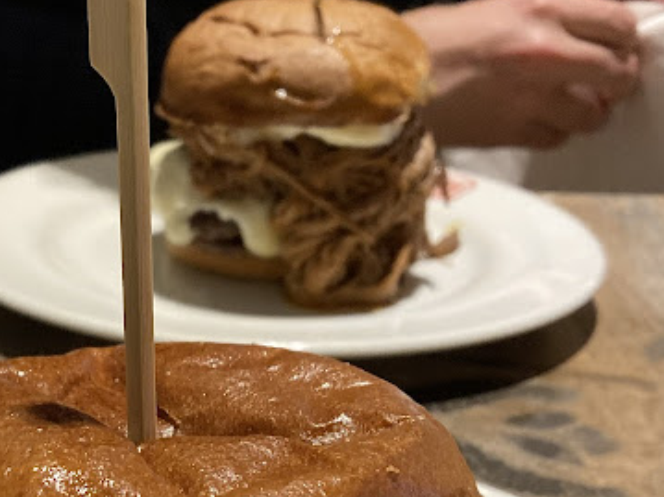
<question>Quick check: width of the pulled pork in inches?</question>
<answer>4.0 inches</answer>
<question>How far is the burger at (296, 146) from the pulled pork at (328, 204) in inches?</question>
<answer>0.9 inches</answer>
